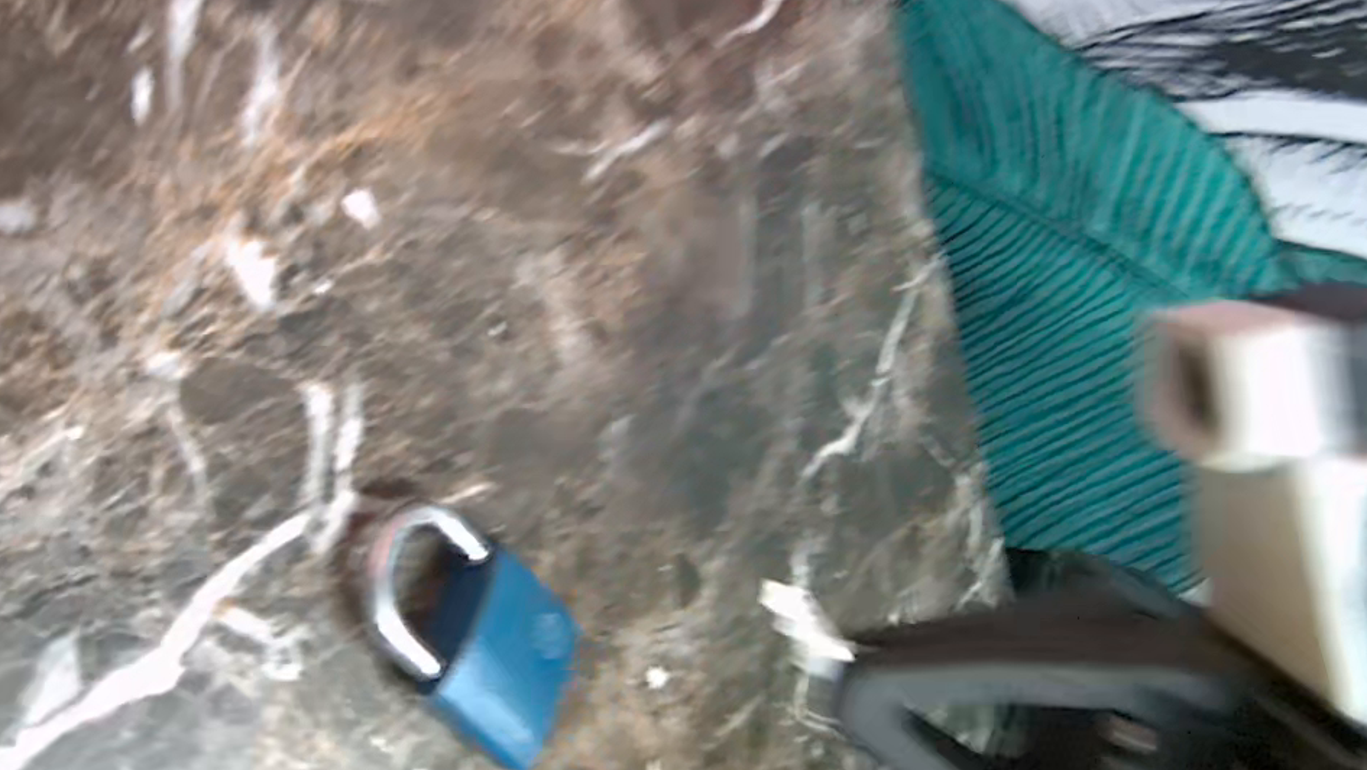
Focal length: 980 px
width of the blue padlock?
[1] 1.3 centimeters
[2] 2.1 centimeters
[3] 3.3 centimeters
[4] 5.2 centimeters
3

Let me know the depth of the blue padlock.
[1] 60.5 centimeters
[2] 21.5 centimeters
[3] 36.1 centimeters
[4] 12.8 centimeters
2

